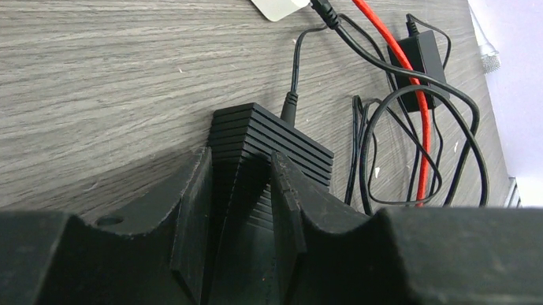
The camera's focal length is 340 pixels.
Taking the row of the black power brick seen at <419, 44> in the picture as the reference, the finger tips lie below it.
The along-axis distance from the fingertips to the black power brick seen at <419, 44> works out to 17.1 centimetres.
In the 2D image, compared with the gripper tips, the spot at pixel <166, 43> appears higher.
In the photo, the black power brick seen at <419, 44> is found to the right of the gripper.
